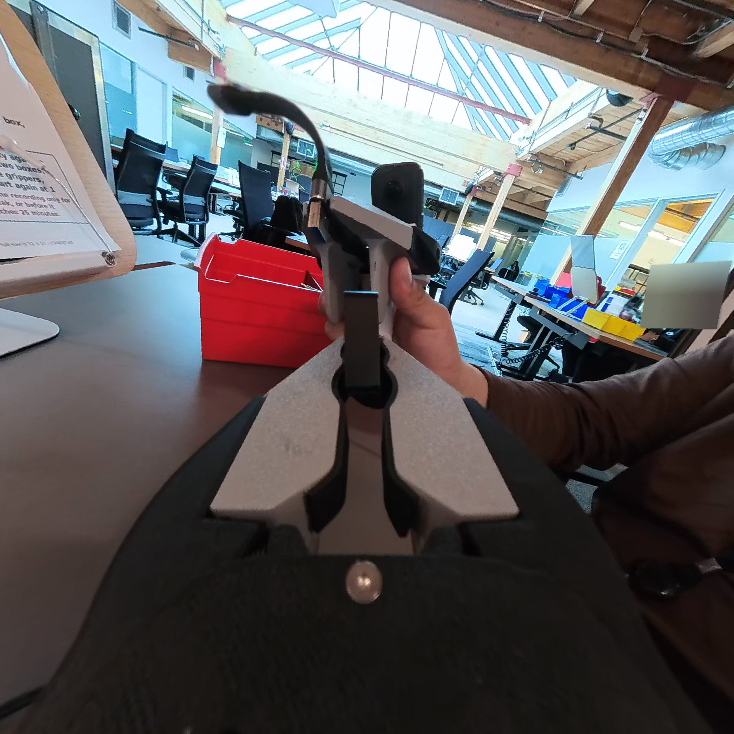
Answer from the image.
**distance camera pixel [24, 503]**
Pixel [24, 503] sits about 16.6 cm away.

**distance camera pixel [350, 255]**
Pixel [350, 255] sits about 19.9 cm away.

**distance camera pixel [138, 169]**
Pixel [138, 169] sits about 219.4 cm away.

